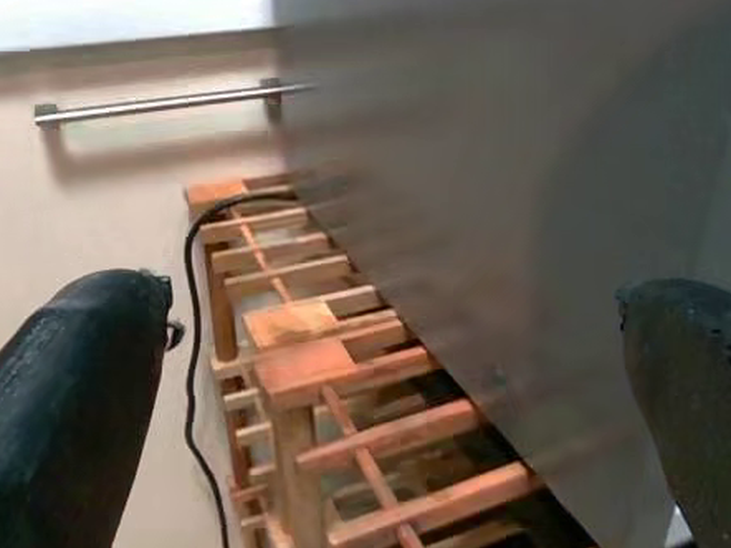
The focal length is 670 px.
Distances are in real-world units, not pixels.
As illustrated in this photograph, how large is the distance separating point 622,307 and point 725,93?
10.7 centimetres

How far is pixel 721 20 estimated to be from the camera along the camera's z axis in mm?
173

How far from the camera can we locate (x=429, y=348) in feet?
1.298

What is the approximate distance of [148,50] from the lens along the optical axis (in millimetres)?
509

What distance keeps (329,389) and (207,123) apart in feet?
0.975

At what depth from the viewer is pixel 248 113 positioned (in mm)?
570

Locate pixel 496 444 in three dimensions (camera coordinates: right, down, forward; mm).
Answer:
(66, 85, 347)

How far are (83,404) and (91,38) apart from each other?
48.5 cm

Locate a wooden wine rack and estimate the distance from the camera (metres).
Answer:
(348, 418), 0.348 metres

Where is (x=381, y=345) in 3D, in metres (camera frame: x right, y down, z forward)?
(0.009, 0.042, 0.402)

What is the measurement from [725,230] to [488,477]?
0.168 meters

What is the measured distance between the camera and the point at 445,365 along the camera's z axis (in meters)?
0.379

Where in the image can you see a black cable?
(195,338)

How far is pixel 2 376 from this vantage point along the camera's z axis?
66 millimetres

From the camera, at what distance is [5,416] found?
62 millimetres

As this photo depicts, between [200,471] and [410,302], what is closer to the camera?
[410,302]

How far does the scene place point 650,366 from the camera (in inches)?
3.71

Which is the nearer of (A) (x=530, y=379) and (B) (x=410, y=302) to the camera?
(A) (x=530, y=379)
